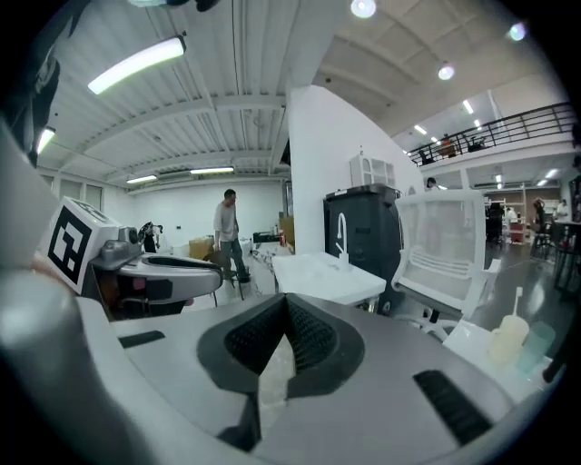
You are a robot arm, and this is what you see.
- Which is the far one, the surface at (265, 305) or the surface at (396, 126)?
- The surface at (396, 126).
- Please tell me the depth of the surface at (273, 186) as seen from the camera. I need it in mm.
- About 4774 millimeters.
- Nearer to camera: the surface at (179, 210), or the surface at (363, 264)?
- The surface at (363, 264).
